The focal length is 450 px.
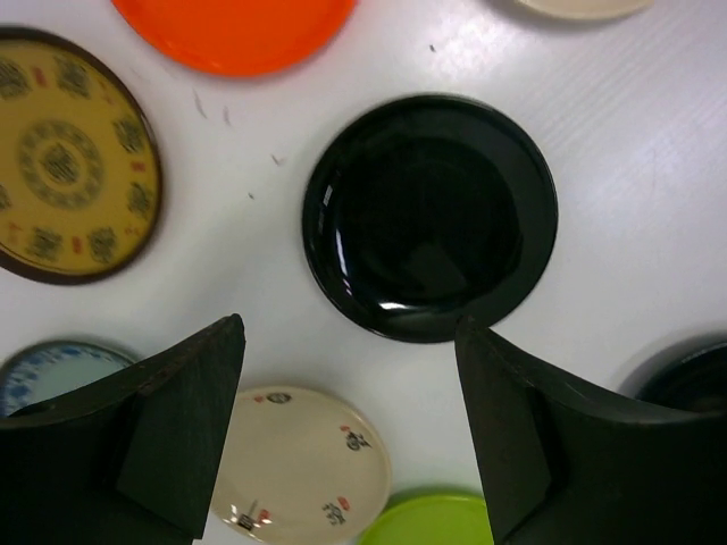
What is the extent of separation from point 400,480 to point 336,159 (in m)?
0.25

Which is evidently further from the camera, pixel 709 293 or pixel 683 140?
pixel 709 293

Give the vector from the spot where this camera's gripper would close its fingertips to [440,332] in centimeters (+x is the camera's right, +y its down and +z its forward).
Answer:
(5.3, 2.0, 13.8)

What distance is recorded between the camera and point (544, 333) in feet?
0.98

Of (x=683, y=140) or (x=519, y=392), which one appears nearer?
(x=519, y=392)

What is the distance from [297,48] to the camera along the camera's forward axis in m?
0.24

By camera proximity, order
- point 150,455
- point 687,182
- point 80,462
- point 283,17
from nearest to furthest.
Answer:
point 80,462
point 150,455
point 283,17
point 687,182

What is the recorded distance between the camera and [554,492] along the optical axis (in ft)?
0.24

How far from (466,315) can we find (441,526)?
192mm

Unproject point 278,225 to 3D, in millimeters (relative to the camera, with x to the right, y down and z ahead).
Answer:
(-57, -31, 286)

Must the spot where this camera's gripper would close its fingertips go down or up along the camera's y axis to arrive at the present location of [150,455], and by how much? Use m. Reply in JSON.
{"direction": "down", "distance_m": 0.017}

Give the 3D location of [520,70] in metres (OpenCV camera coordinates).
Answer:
(0.086, -0.113, 0.248)

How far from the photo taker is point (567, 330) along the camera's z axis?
29.8cm

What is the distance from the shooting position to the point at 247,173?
276mm

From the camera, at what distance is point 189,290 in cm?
30.4

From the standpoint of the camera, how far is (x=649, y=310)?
29.0cm

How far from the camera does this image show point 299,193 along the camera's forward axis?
27.8 centimetres

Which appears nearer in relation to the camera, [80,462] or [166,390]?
[80,462]

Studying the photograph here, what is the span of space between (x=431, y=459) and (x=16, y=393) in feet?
1.04

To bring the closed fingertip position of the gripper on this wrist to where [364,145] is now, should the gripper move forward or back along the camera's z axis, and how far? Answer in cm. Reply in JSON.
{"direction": "forward", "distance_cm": 10.4}

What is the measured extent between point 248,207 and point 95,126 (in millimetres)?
102

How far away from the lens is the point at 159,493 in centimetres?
9.1

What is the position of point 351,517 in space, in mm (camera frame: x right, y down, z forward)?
(-13, 194, 352)

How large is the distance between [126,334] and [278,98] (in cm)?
19.9

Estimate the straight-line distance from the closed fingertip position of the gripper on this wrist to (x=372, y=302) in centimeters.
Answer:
13.7

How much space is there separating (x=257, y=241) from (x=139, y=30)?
13.4 centimetres

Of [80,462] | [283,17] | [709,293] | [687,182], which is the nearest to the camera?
[80,462]
